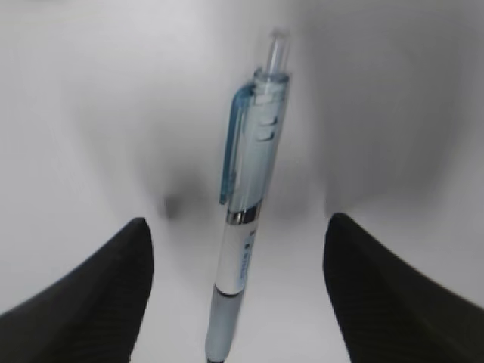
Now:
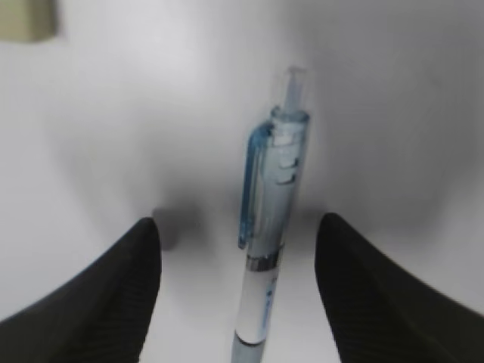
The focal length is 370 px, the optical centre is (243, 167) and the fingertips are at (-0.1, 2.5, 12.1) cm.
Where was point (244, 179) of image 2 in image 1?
[227, 138]
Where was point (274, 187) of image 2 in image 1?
[254, 143]
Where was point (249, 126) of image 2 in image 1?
[234, 86]
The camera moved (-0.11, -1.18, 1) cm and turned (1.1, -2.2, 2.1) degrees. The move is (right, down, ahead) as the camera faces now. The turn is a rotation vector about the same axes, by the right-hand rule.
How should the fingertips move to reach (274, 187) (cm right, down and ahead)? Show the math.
Same point in image 1: (254, 143)
Lens distortion: small
Corrected for the turn = (254, 143) rotated by (-1.1, 2.2, -2.1) degrees = (267, 149)
Disparity in y = 149 - 187 = -38 px
Pixels from centre = 149 - 167 = -18 px
Depth = (focal length * move down - pixels from centre * move ahead) / disparity = (370 * (-1.18) - (-18) * 1) / (-38) = (-436.6 - (-18)) / (-38) = -418.6 / (-38) = 11.0 cm
Right of the camera = (x - centre x) * depth / focal length = (274 - 243) * 11.0 / 370 = 0.9 cm
Down from the camera = (y - centre y) * depth / focal length = (187 - 167) * 11.0 / 370 = 0.6 cm
Offset = (right, down, depth) - fingertips = (0.9, 0.6, 11.0) - (-0.1, 2.5, 12.1) = (1.0, -1.9, -1.1) cm
Between the fingers? no
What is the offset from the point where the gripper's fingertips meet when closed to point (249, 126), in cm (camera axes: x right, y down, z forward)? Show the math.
Same point in image 1: (234, 86)
Lens distortion: small
Corrected for the turn = (234, 86) rotated by (-1.1, 2.2, -2.1) degrees = (245, 94)
Disparity in y = 94 - 126 = -32 px
Pixels from centre = 94 - 167 = -73 px
Depth = (focal length * move down - pixels from centre * move ahead) / disparity = (370 * (-1.18) - (-73) * 1) / (-32) = (-436.6 - (-73)) / (-32) = -363.6 / (-32) = 11.4 cm
Right of the camera = (x - centre x) * depth / focal length = (249 - 243) * 11.4 / 370 = 0.2 cm
Down from the camera = (y - centre y) * depth / focal length = (126 - 167) * 11.4 / 370 = -1.3 cm
Offset = (right, down, depth) - fingertips = (0.2, -1.3, 11.4) - (-0.1, 2.5, 12.1) = (0.3, -3.8, -0.7) cm
Between the fingers? no
